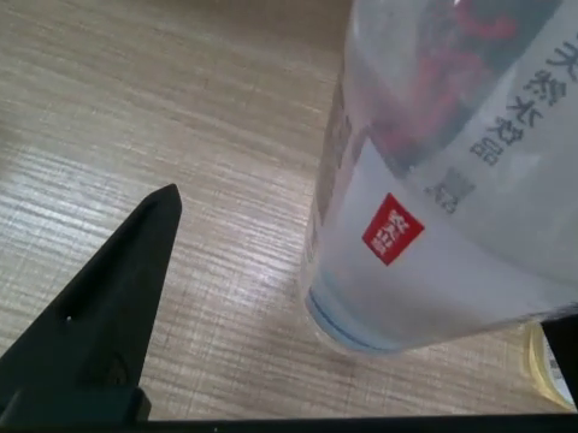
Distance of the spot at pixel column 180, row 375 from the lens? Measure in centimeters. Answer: Roughly 16.7 centimetres from the viewpoint.
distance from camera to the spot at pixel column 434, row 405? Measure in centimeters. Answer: Looks like 17.5 centimetres.
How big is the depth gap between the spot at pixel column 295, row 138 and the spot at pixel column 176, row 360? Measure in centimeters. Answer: Roughly 4.6 centimetres farther from the camera.
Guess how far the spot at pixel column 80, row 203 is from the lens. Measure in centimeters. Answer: Around 18.6 centimetres.
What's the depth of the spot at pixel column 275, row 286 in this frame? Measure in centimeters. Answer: 18.6 centimetres or so.
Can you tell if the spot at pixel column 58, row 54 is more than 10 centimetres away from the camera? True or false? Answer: True
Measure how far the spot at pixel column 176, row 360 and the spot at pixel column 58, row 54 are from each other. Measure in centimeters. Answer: Around 17.0 centimetres.
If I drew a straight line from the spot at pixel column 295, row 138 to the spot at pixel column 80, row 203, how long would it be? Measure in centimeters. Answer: Looks like 11.1 centimetres.
